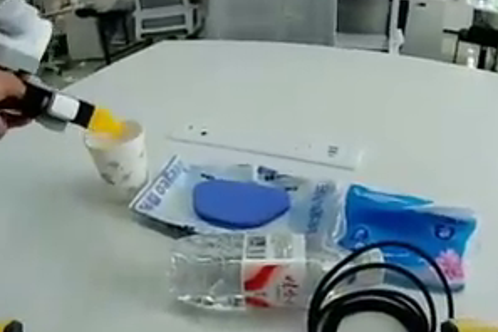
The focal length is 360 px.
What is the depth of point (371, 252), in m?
0.274
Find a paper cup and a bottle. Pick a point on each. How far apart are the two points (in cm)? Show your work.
Paper cup: at (119, 158), depth ≈ 40.8 cm
Bottle: at (220, 270), depth ≈ 27.3 cm
Difference across the image ≈ 15.2 cm
Depth difference = 40.8 - 27.3 = 13.5 cm
Total distance = √(difference across the image² + depth difference²) = √(15.2² + 13.5²) = 20.3 cm
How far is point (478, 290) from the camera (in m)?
0.269
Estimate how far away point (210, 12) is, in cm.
120.9
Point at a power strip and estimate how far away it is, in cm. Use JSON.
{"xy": [336, 155], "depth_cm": 48.7}
